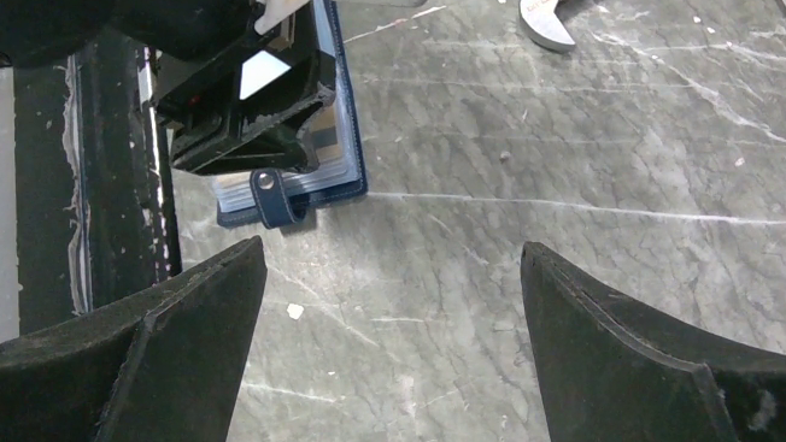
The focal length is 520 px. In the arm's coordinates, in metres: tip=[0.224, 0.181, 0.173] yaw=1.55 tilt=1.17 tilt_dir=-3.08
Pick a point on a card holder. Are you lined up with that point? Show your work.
Card holder: at (345, 161)
Where the gripper would land if lowered vertically: (458, 301)
Error right in the picture ~ -0.067 m
Error up in the picture ~ 0.086 m
Picture right, in the arm's axes = (cos(yaw), sin(yaw)) = (cos(1.55), sin(1.55)) = (0.021, 1.000)
Picture up, in the arm's axes = (-sin(yaw), cos(yaw)) = (-1.000, 0.021)
Move = error right * picture right + error up * picture up = -0.067 * (0.021, 1.000) + 0.086 * (-1.000, 0.021) = (-0.087, -0.065) m
Goal = tip + move = (0.224, 0.181) + (-0.087, -0.065) = (0.137, 0.116) m
Length of the move = sqrt((-0.087)**2 + (-0.065)**2) = 0.109 m
Lined up (within 0.02 m)? 0.109 >= 0.02, so no
